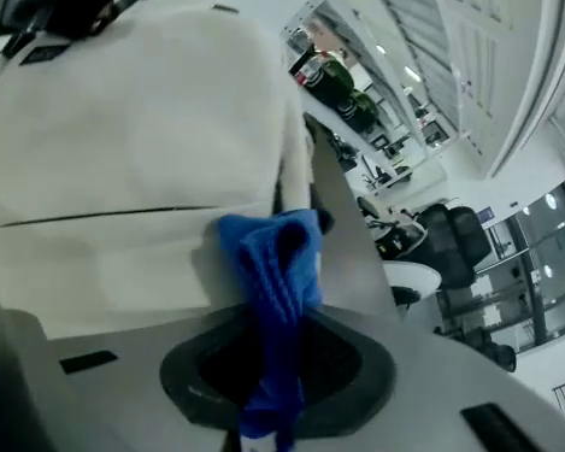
the spot at pixel (435,166) observed depth: 362.4 centimetres.
est. distance the spot at pixel (345,218) to the spot at pixel (429,118): 146.9 centimetres.
the spot at pixel (406,252) camera distance: 88.7 centimetres.
the spot at pixel (345,218) depth value: 42.4 centimetres.
